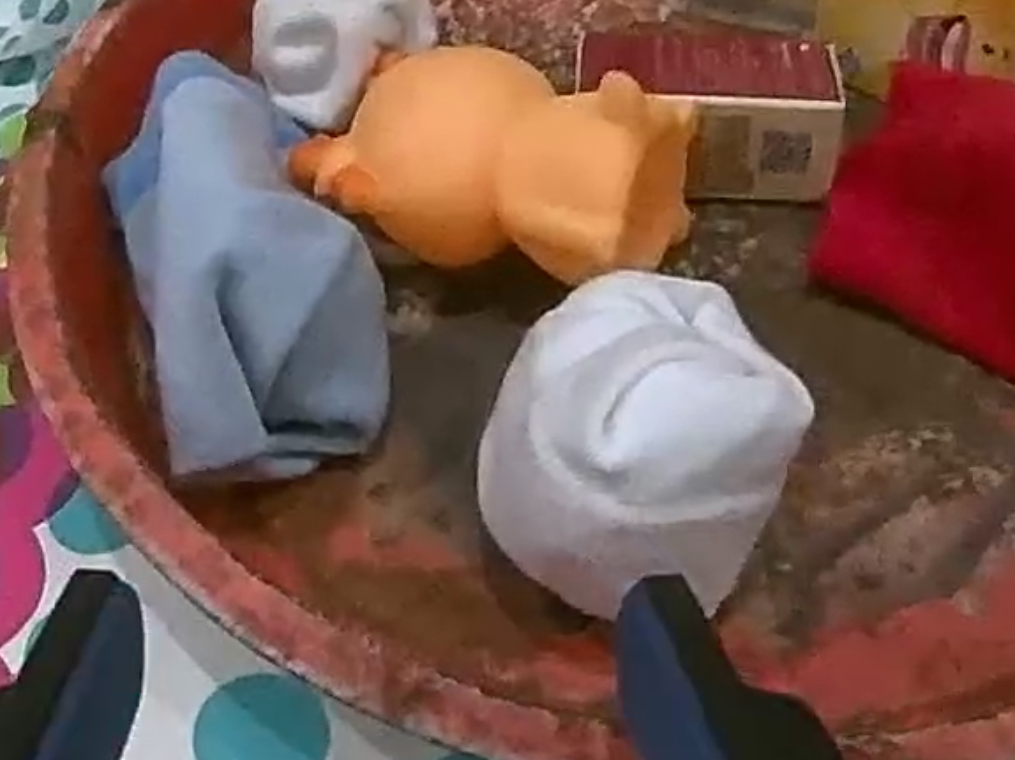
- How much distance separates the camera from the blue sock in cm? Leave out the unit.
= 19.2
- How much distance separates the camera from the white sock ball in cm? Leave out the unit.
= 15.0
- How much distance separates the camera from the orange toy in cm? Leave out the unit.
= 21.6
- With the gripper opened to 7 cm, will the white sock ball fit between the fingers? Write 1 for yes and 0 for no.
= 1
